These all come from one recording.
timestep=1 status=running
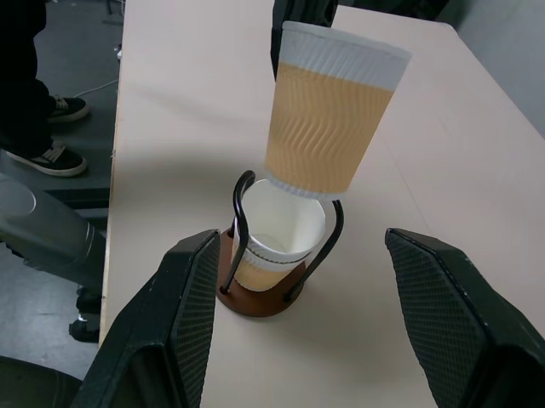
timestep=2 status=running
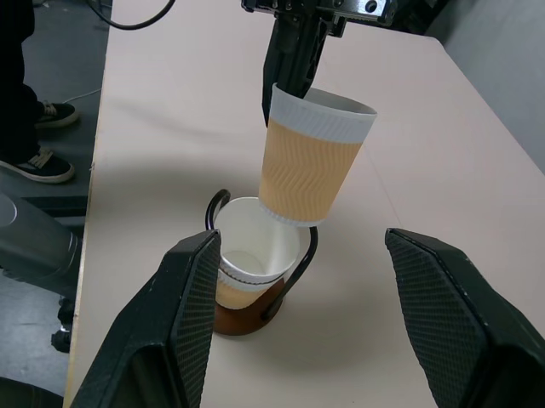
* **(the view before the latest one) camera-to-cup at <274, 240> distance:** 33.8 centimetres
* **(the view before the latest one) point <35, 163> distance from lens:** 110.3 centimetres
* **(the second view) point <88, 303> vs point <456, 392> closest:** point <456, 392>
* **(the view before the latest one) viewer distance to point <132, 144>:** 40.7 centimetres
